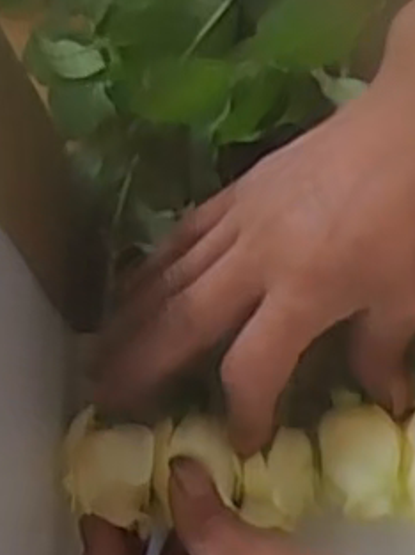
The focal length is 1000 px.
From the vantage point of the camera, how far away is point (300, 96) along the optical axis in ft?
1.46

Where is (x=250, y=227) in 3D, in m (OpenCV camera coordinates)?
(0.016, -0.018, 0.367)

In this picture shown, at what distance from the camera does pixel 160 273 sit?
39.5 cm

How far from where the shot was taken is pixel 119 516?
375 millimetres

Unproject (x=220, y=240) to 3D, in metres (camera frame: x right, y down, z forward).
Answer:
(0.005, -0.014, 0.377)

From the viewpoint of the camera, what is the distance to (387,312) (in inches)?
14.52

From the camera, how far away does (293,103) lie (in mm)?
446

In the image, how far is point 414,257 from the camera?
0.36 metres

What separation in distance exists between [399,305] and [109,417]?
0.12m

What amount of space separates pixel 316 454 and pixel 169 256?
99 millimetres

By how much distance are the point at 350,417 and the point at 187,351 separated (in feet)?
0.23

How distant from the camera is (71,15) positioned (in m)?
0.50

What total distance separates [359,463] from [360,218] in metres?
0.10

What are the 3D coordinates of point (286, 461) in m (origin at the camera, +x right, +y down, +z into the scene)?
(0.031, 0.072, 0.388)

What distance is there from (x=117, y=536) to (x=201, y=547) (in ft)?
0.11

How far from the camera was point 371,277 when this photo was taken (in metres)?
0.35

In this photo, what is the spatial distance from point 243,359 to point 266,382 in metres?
0.01

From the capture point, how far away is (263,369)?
355 mm
